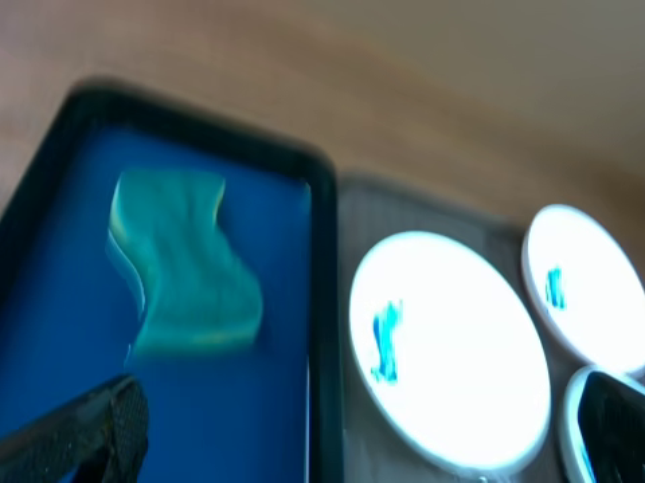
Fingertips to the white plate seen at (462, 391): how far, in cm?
roughly 26.4 cm

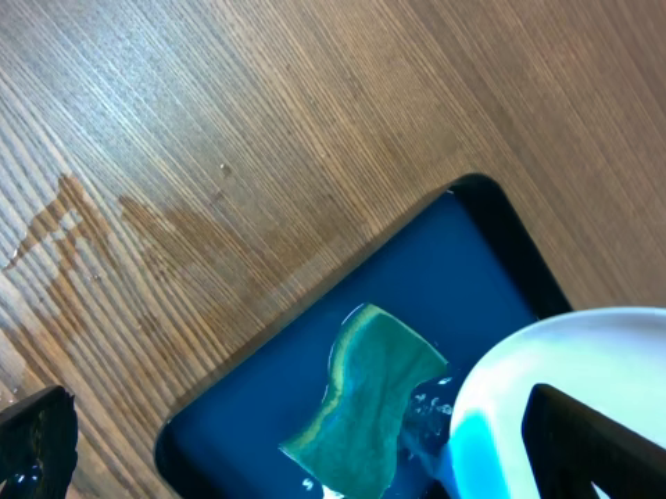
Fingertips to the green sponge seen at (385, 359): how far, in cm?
roughly 20.2 cm

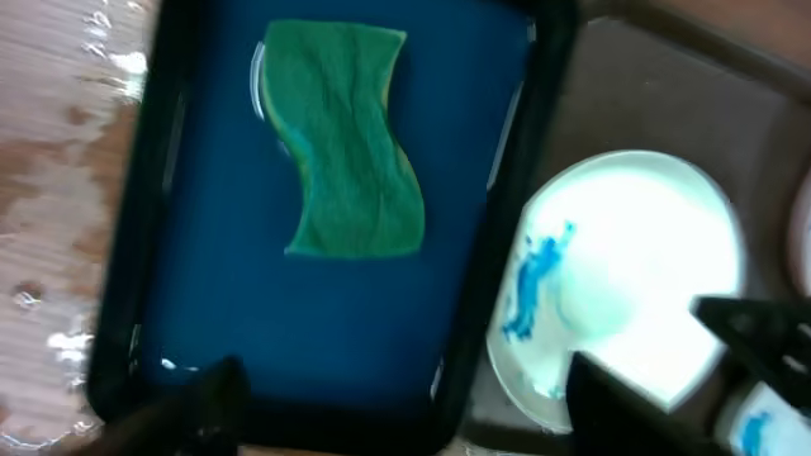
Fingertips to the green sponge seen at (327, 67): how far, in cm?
roughly 14.8 cm

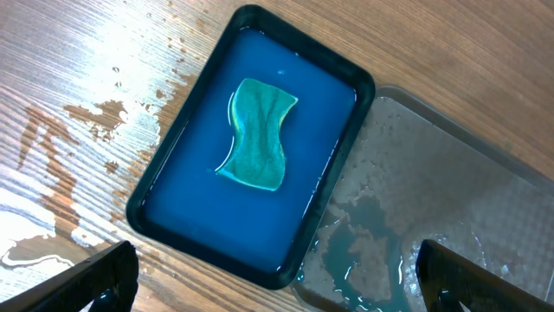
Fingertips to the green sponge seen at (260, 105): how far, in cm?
roughly 23.3 cm

